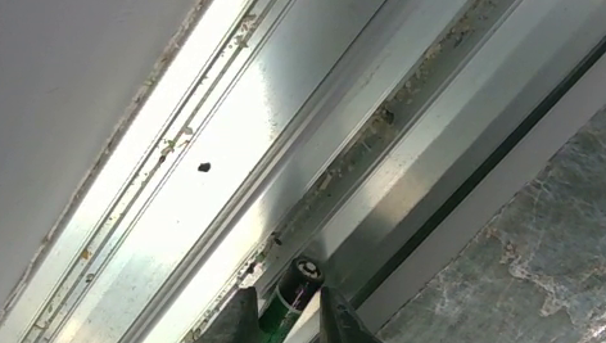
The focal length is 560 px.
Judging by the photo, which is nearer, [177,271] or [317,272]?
[317,272]

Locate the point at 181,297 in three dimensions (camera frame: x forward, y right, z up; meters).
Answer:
(0.156, -0.035, -0.036)

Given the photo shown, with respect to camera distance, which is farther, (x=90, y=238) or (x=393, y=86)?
(x=90, y=238)

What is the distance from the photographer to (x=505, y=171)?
0.414ft

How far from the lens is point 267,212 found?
0.483ft

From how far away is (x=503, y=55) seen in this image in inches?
4.79

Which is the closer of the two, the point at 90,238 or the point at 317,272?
the point at 317,272

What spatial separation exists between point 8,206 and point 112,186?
0.034 m

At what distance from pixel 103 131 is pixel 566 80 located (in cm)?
12.2

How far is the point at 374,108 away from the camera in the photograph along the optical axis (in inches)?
5.14

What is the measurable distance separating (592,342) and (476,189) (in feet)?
0.160

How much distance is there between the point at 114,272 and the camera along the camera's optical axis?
178 millimetres

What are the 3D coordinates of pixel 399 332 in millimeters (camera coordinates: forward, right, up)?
(136, 24, -40)

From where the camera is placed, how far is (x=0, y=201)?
170 mm

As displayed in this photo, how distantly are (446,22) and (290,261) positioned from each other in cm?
6.9

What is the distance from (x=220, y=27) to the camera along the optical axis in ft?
0.493

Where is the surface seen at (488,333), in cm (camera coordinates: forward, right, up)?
(13.4, 4.5, -4.0)

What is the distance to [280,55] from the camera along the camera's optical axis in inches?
5.87

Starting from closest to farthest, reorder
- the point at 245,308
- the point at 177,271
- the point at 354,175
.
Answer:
the point at 245,308
the point at 354,175
the point at 177,271

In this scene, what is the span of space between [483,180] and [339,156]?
3.5 cm

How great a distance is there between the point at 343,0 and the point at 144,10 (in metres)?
0.052

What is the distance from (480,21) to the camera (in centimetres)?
12.2

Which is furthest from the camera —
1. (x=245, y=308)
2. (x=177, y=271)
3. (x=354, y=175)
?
(x=177, y=271)
